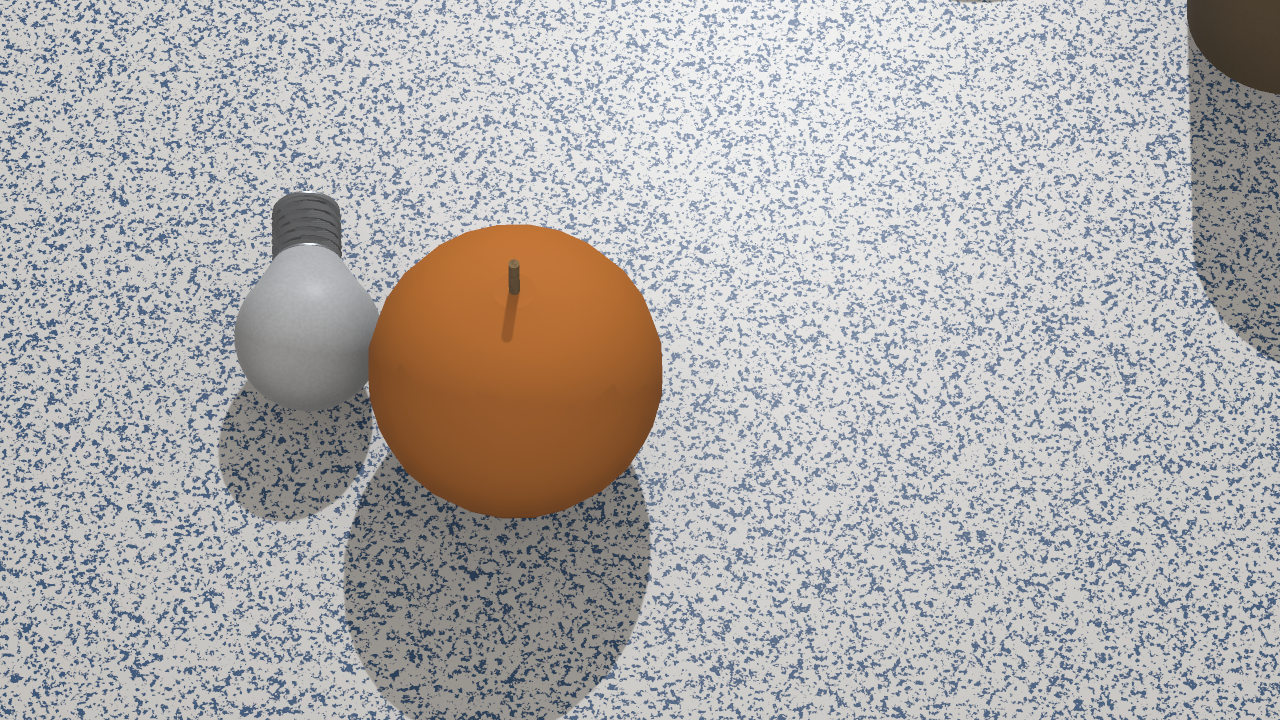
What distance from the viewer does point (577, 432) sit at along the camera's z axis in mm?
959

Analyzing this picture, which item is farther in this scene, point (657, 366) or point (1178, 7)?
point (1178, 7)

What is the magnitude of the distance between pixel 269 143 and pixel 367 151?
2.5cm

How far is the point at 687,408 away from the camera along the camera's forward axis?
1019 millimetres

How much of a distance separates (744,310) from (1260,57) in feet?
0.485

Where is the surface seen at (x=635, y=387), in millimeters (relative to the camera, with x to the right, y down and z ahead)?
(-1, 6, 967)

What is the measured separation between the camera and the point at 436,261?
97.3 centimetres

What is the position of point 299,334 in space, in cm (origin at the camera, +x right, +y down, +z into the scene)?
(-7.9, -0.6, 99.1)

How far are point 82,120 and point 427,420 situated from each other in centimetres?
15.9

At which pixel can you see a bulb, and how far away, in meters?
[306,312], 0.992 meters

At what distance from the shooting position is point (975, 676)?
977mm

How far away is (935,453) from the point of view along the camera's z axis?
3.323 feet

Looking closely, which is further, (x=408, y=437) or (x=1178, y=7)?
(x=1178, y=7)

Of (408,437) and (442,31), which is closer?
(408,437)

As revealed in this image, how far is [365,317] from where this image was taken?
999 mm

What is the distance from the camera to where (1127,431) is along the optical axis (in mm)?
1017

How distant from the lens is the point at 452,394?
37.63 inches

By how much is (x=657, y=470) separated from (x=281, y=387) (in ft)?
0.299
